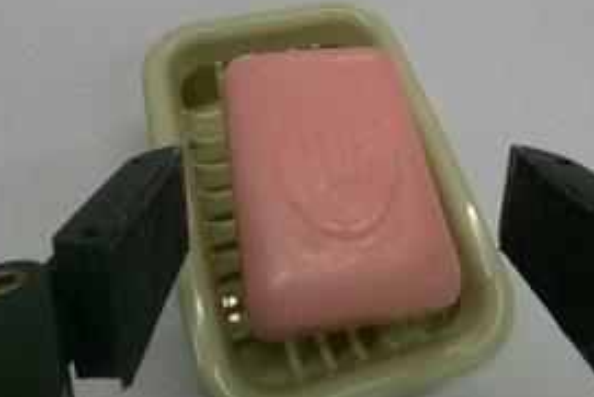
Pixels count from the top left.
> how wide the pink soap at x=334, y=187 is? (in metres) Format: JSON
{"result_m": 0.052}
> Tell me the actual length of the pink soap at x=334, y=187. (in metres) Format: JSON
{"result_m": 0.076}
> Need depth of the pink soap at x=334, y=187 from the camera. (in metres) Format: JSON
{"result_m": 0.119}
